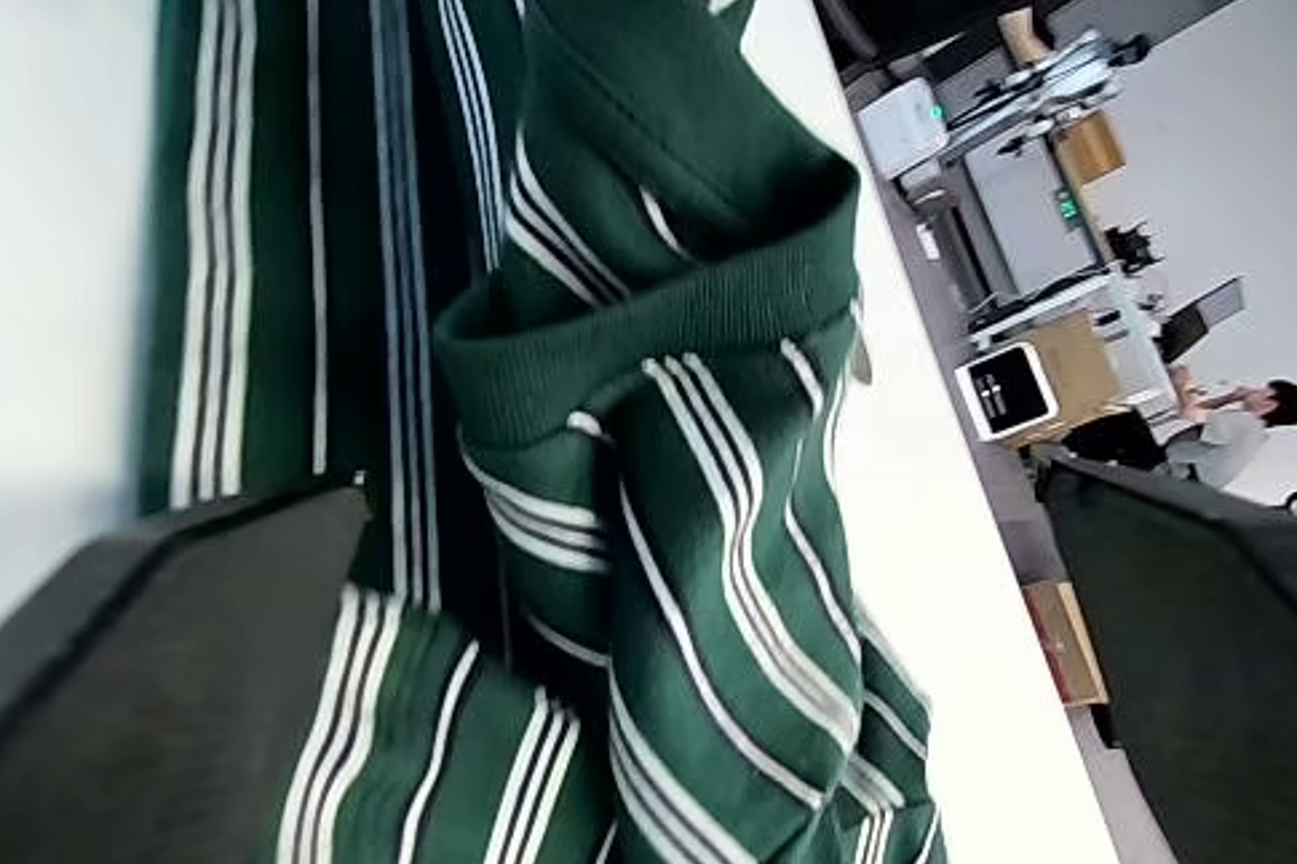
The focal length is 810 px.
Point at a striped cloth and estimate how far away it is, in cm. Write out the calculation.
Pixel: (576, 731)
Endpoints: (152, 370), (852, 303)
Span in the image = √((852 - 152)² + (370 - 303)²) = 703 px
Physical span ≈ 11.5 cm
Depth = focal length · physical span / span in the image = 810 · 11.5 / 703 = 13.3 cm
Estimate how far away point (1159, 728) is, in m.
0.078
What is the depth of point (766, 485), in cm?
14.2
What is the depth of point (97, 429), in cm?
12.4
